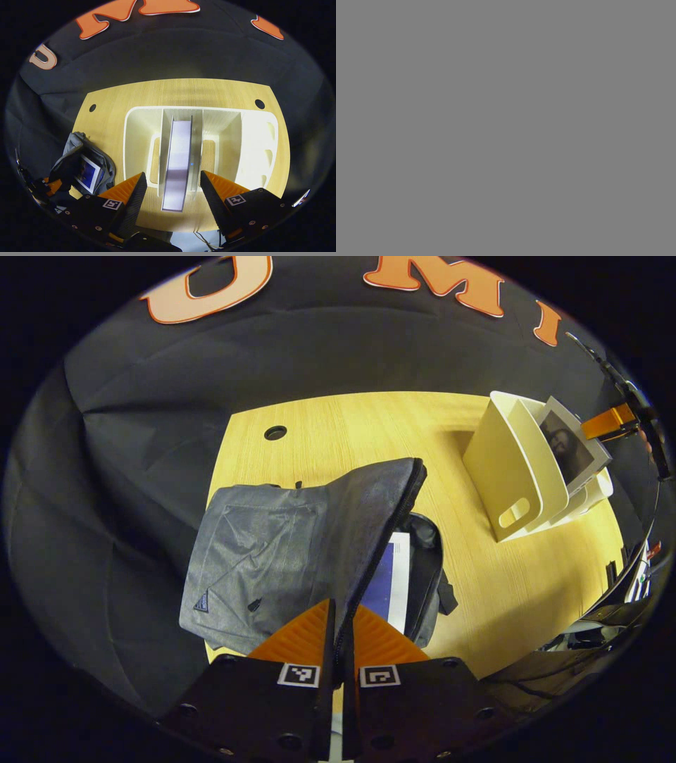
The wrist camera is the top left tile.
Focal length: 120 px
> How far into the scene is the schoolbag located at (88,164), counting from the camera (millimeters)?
It's 371 millimeters away.
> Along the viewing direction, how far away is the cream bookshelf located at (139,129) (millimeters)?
The camera is 303 millimeters from the cream bookshelf located at (139,129).
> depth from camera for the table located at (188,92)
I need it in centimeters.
I'd say 45.3 centimeters.
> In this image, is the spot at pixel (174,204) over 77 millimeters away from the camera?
yes
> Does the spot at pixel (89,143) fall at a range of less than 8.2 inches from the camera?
no
